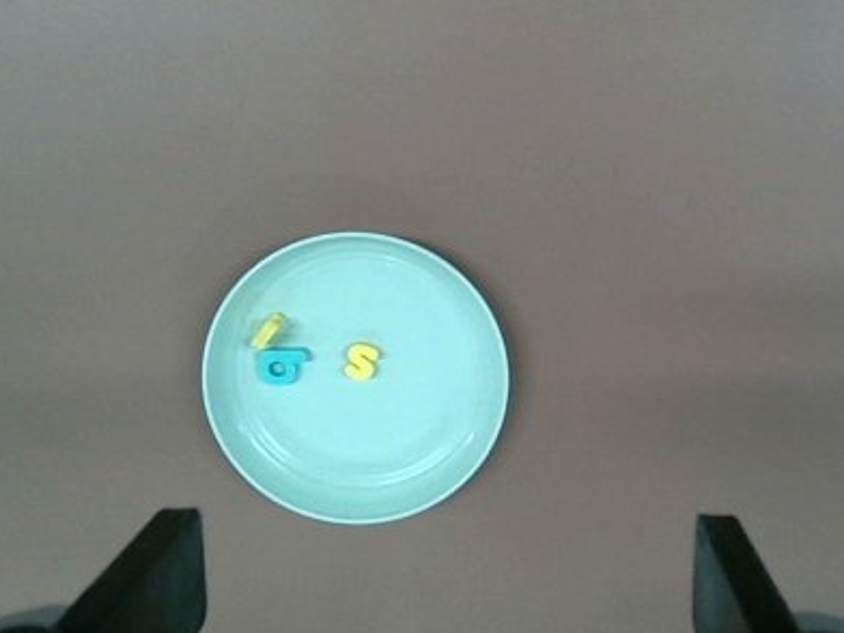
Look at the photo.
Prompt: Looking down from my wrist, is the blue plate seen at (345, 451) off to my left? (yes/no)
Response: Yes.

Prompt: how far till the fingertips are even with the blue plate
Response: 39 cm.

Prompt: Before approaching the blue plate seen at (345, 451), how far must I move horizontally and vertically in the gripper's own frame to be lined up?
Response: Left by 10 cm, then down by 14 cm.

